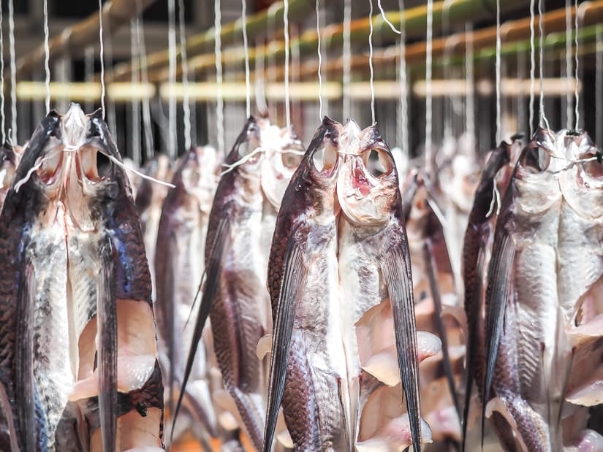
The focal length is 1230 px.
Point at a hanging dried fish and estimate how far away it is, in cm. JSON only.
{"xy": [184, 279], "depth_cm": 90.3}
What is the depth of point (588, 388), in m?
0.779
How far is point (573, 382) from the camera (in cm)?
78.8
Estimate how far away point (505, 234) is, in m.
0.768
